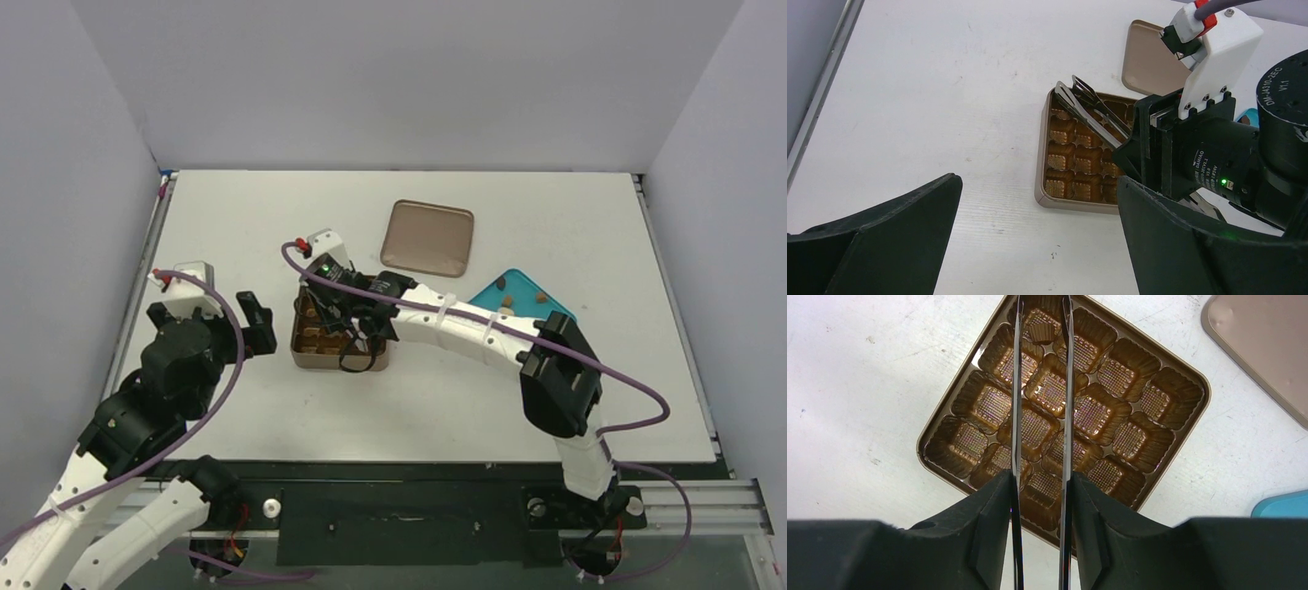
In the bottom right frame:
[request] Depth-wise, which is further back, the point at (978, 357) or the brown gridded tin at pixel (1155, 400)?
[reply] brown gridded tin at pixel (1155, 400)
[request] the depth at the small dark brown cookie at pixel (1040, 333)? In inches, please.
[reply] 9.2
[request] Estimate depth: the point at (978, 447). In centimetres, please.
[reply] 26.4
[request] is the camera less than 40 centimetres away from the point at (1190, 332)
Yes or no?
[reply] Yes
